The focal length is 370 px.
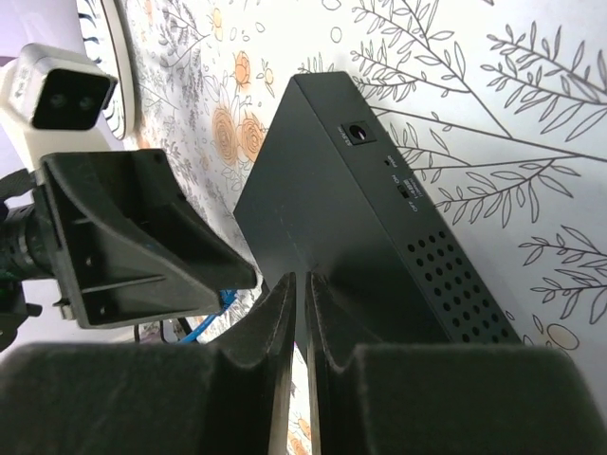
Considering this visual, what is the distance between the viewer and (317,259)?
147 millimetres

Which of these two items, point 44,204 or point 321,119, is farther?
point 44,204

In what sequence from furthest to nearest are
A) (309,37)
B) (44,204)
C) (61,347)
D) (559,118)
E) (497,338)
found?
(44,204), (309,37), (497,338), (559,118), (61,347)

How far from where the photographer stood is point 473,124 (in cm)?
10.8

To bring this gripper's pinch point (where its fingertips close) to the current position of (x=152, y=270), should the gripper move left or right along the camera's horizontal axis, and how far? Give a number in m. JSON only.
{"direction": "left", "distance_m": 0.081}

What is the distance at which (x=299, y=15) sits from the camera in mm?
157

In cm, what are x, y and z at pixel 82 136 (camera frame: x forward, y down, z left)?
(23.7, -6.1, 14.2)

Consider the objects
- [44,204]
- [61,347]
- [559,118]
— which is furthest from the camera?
[44,204]

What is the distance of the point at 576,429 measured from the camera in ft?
0.096

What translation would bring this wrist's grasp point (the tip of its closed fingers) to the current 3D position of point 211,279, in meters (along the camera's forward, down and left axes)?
(0.093, 0.012, 0.058)

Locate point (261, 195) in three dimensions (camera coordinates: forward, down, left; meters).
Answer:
(0.174, -0.017, 0.020)

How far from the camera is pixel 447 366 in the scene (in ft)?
0.107

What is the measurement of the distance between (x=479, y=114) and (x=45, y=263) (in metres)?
0.257

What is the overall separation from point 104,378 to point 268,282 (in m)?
0.097

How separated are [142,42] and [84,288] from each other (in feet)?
0.854

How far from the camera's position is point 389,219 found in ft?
0.374

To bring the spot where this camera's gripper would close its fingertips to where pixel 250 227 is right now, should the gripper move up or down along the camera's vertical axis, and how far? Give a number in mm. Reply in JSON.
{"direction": "up", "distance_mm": 22}

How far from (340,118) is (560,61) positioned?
6.3 cm

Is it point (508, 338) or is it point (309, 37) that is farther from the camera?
point (309, 37)

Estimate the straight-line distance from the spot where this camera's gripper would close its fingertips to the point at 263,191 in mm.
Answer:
46

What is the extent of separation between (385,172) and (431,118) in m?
0.022

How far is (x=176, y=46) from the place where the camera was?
281 mm

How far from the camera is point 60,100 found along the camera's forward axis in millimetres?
215

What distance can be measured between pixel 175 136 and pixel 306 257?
0.246 m

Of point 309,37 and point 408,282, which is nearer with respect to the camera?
point 408,282

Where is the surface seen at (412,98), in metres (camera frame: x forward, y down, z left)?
(0.122, -0.044, -0.036)

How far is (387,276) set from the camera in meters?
0.116
